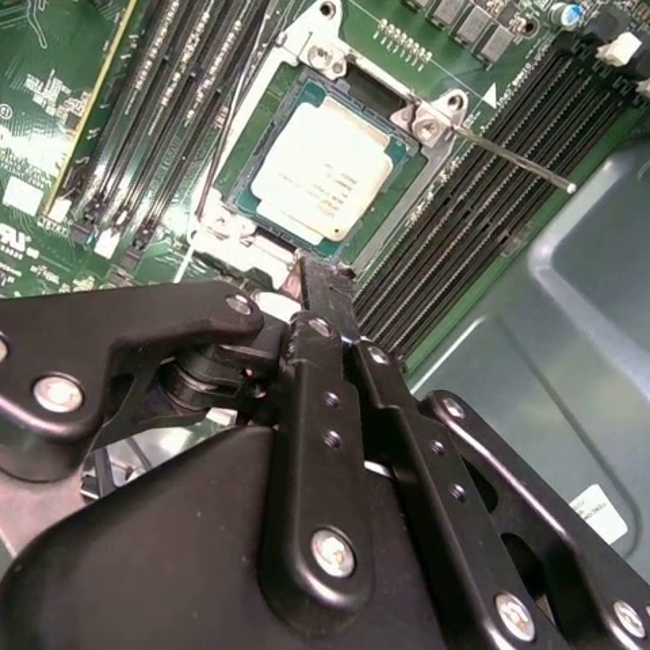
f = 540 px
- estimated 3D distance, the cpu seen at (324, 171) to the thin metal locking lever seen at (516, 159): 0.072m
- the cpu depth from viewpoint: 0.198m
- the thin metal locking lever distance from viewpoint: 0.199m
